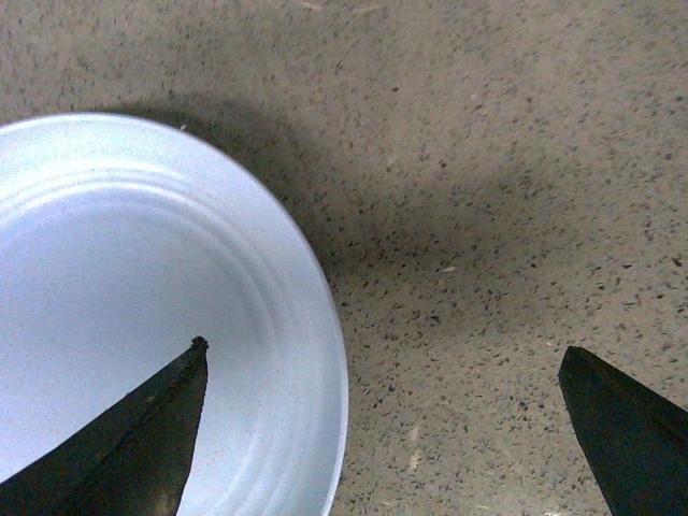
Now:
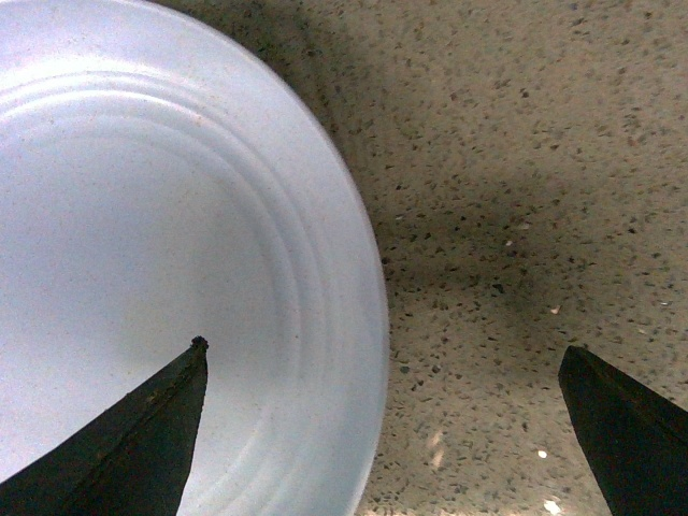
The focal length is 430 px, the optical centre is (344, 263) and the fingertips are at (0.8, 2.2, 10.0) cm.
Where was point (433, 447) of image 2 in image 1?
[395, 453]
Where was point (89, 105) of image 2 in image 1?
[93, 196]
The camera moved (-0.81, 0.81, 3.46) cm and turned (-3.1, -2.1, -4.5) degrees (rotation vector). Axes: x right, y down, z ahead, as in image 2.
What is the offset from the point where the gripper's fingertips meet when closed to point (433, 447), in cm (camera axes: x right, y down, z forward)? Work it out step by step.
In image 1: (395, 453)
Lens distortion: small
Corrected for the turn = (395, 453) rotated by (3.1, 2.1, 4.5) degrees = (396, 431)
Shift in x = 396 - 433 = -37 px
Pixels from centre = 396 - 344 = 52 px
Depth = (focal length * move right - pixels from centre * move ahead) / shift = (430 * (-0.81) - 52 * 3.46) / (-37) = (-348.3 - 179.92) / (-37) = -528.22 / (-37) = 14.3 cm
Right of the camera = (x - centre x) * depth / focal length = (433 - 344) * 14.3 / 430 = 3.0 cm
Down from the camera = (y - centre y) * depth / focal length = (447 - 263) * 14.3 / 430 = 6.1 cm
Offset = (right, down, depth) - fingertips = (3.0, 6.1, 14.3) - (0.8, 2.2, 10.0) = (2.2, 3.9, 4.3) cm
Would the fingertips close on that exact spot? no
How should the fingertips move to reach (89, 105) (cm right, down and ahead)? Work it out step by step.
In image 1: (93, 196)
Lens distortion: small
Corrected for the turn = (93, 196) rotated by (3.1, 2.1, 4.5) degrees = (118, 155)
Shift in y = 155 - 105 = 50 px
Pixels from centre = 155 - 263 = -108 px
Depth = (focal length * move down - pixels from centre * move ahead) / shift = (430 * 0.81 - (-108) * 3.46) / 50 = (348.3 - (-373.68)) / 50 = 721.98 / 50 = 14.4 cm
Right of the camera = (x - centre x) * depth / focal length = (89 - 344) * 14.4 / 430 = -8.5 cm
Down from the camera = (y - centre y) * depth / focal length = (105 - 263) * 14.4 / 430 = -5.3 cm
Offset = (right, down, depth) - fingertips = (-8.5, -5.3, 14.4) - (0.8, 2.2, 10.0) = (-9.3, -7.5, 4.4) cm
Would the fingertips close on that exact spot? no
